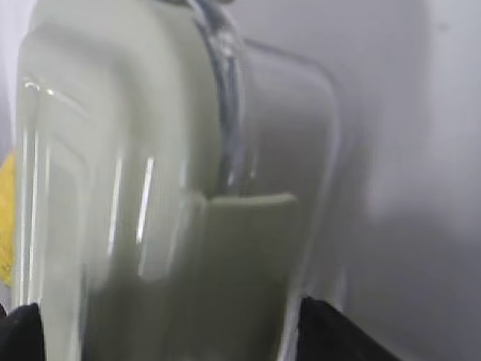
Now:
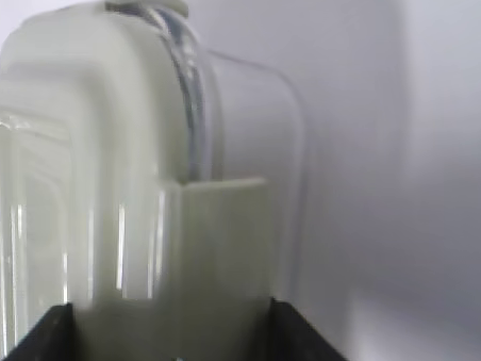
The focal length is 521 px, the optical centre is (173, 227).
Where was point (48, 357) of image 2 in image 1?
on the gripper
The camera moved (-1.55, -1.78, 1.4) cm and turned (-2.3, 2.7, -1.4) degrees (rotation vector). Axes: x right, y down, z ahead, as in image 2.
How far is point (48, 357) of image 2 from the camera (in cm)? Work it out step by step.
Same point in image 1: it moves with the camera, so can't triangulate
Estimated depth ≈ 9.2 cm
